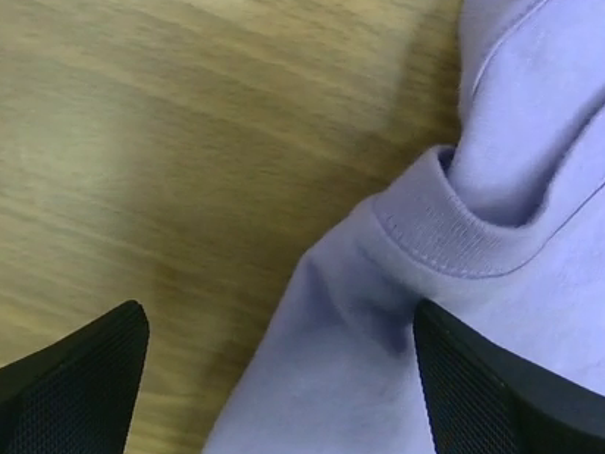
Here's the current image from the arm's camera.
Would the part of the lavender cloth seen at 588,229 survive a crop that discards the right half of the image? no
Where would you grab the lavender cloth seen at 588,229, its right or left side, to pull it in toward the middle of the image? left
